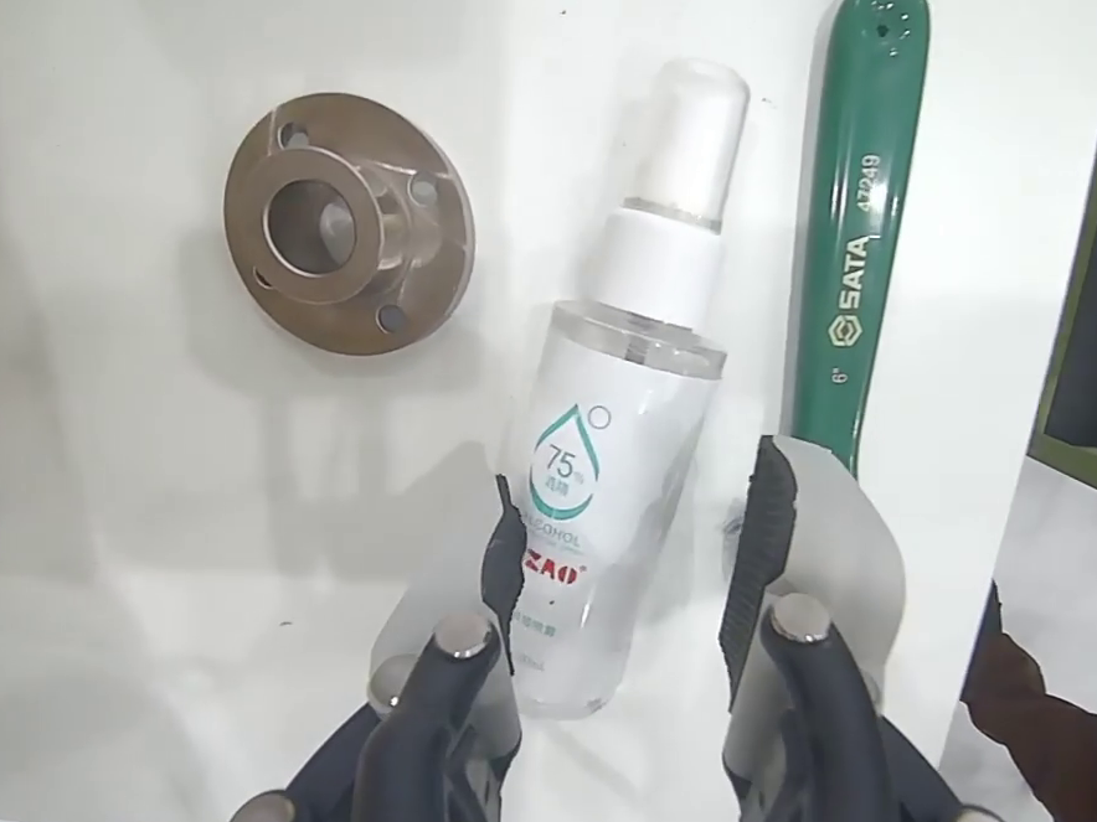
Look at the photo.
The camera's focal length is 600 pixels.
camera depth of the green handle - 120 mm.
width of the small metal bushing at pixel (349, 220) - 52 mm.
